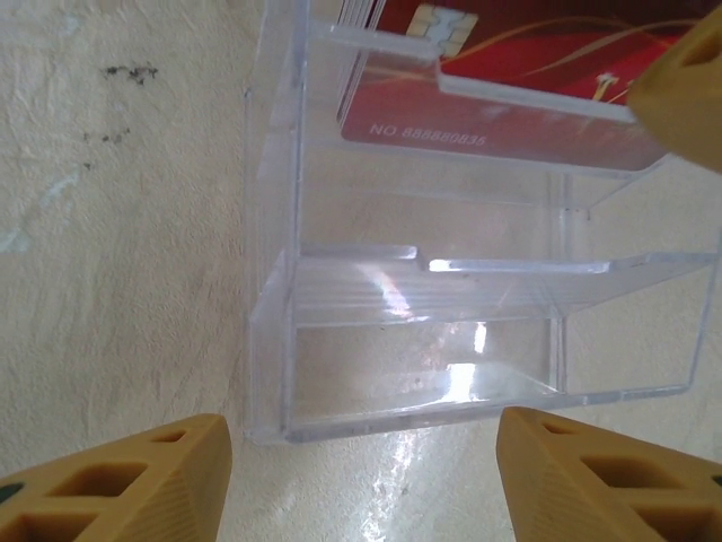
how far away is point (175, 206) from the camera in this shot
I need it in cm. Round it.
11 cm
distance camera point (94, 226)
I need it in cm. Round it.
11 cm
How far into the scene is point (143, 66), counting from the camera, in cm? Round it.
11 cm
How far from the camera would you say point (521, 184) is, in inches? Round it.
6 in
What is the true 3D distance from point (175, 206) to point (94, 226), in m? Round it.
0.02 m
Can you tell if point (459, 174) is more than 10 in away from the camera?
no
